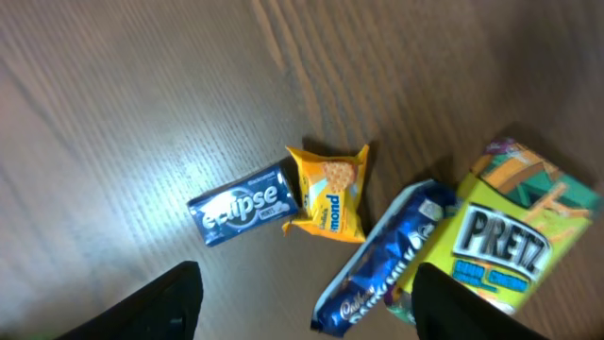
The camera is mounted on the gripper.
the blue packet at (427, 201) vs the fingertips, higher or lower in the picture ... higher
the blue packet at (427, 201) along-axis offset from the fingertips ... 113 mm
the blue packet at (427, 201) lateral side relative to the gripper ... right
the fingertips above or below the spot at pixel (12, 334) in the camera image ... above
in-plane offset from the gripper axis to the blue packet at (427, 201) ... 87 mm right, 42 mm down
